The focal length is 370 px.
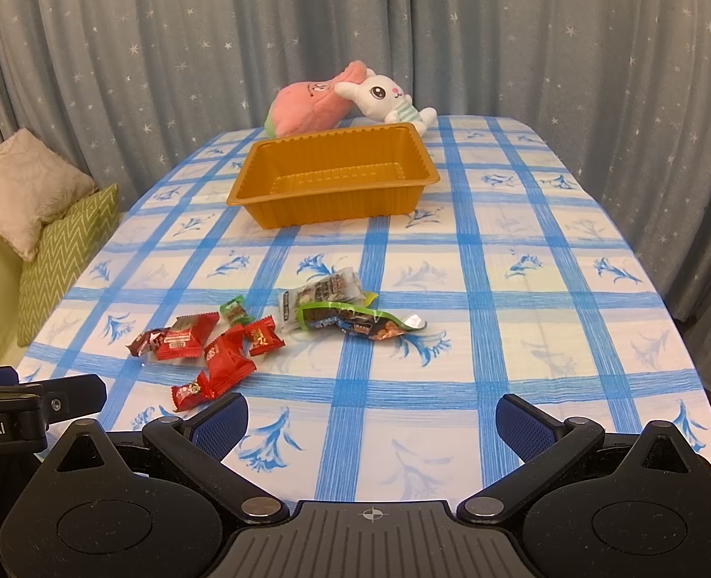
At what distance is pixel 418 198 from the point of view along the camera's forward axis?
0.493 m

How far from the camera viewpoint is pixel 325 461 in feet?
0.854

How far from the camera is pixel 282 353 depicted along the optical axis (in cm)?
34.6

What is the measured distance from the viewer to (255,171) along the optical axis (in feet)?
1.820

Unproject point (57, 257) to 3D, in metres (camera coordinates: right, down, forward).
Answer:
(-0.844, -0.100, 0.832)

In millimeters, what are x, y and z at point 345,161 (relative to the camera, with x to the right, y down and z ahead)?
(-18, -216, 621)

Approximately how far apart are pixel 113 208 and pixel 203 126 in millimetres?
377

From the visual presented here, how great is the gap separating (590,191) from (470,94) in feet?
1.648

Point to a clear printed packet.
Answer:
(320,297)

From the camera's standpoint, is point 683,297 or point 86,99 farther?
point 683,297

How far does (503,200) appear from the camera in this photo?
1.698 feet

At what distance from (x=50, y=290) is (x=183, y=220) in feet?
2.088

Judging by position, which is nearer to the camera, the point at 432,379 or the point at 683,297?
the point at 432,379

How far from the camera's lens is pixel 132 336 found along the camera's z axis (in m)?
0.383

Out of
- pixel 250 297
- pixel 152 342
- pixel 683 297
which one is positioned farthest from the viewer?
pixel 683 297

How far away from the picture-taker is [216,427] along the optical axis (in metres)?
0.099

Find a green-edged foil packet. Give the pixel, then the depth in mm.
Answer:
(358,323), 336 mm

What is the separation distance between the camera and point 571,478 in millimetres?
64

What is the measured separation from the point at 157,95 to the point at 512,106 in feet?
3.292
